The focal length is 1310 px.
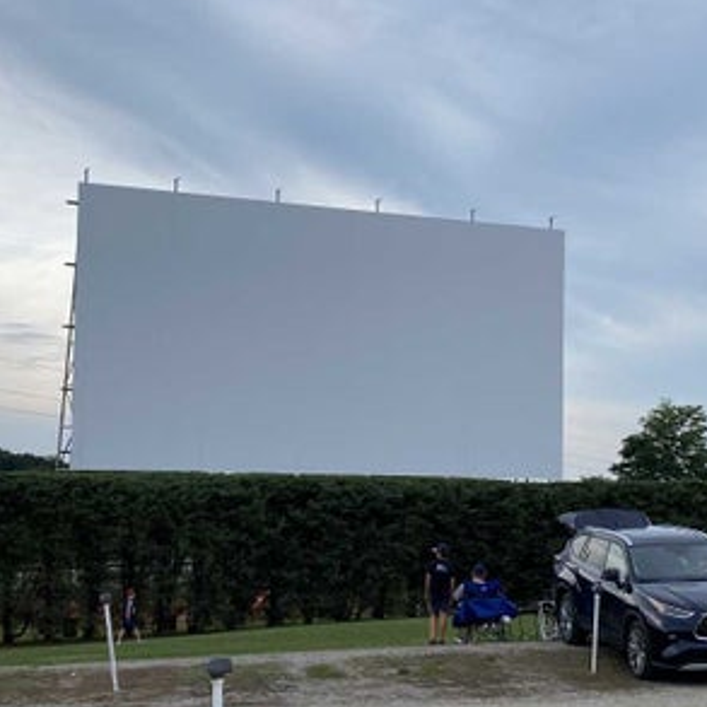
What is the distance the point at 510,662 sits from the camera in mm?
16773

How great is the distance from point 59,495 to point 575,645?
11.4m

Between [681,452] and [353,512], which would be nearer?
[353,512]

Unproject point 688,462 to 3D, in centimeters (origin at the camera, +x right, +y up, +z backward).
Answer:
(1443, -471, -5638)

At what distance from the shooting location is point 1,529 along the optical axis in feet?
81.3

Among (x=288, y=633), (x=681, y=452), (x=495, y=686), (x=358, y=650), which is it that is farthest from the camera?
(x=681, y=452)

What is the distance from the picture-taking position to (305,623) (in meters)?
26.9

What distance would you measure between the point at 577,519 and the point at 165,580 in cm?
986

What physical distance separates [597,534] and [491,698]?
367 centimetres

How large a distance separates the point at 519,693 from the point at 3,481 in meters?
13.2

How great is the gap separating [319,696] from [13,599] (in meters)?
11.7

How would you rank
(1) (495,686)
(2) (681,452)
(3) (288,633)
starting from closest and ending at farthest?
1. (1) (495,686)
2. (3) (288,633)
3. (2) (681,452)

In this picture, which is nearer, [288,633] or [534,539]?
[288,633]

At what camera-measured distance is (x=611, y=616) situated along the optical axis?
16380 millimetres

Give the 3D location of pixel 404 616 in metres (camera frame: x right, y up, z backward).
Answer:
(1.08, -5.63, -27.81)

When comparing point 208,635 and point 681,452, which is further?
point 681,452

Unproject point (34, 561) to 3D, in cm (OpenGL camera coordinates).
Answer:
(-615, -402, -2508)

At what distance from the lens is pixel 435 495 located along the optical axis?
27.9 meters

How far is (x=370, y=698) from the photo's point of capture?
14.9m

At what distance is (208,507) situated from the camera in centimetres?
2628

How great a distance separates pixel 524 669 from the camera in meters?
16.4

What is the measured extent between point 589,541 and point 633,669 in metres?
2.38

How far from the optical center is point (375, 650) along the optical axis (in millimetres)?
18308
